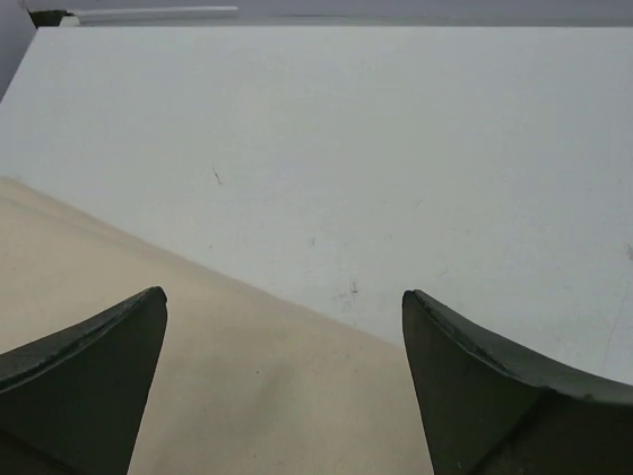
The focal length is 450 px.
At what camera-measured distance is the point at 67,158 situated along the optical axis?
0.338 meters

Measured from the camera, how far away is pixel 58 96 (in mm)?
378

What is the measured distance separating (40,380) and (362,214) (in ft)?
0.835

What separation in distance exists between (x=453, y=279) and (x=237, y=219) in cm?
14.9

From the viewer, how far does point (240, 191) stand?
0.323m

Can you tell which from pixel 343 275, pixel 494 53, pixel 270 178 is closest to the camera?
pixel 343 275

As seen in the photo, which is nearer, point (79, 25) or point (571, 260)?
point (571, 260)

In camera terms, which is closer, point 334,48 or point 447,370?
point 447,370

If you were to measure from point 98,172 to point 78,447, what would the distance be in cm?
28.4

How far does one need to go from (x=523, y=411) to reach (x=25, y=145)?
15.57 inches

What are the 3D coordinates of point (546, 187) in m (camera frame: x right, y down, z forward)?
(0.168, -0.037, 0.330)

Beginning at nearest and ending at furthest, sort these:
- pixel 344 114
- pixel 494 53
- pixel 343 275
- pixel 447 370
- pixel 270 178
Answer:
pixel 447 370 < pixel 343 275 < pixel 270 178 < pixel 344 114 < pixel 494 53

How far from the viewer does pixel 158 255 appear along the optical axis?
0.290 meters

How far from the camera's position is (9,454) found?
6.7 cm

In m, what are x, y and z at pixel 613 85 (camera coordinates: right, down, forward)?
(0.260, -0.133, 0.397)

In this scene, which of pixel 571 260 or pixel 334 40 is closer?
pixel 571 260

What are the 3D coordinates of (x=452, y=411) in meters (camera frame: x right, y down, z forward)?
(0.031, 0.040, 0.102)

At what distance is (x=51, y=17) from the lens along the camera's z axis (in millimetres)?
458

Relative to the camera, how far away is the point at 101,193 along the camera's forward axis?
12.56 inches

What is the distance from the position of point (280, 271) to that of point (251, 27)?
276mm

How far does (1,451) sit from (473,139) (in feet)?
1.168

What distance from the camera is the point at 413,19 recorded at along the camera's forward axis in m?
0.461

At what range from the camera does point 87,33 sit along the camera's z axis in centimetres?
43.0
